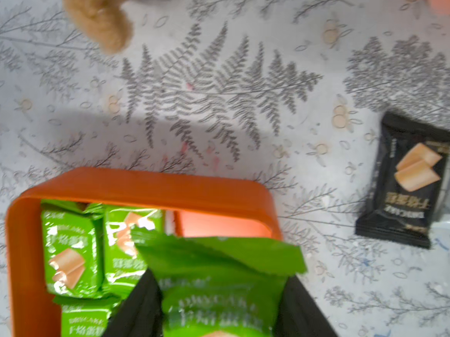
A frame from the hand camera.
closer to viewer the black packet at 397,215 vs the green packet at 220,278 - the green packet
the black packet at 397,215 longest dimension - 8.5 centimeters
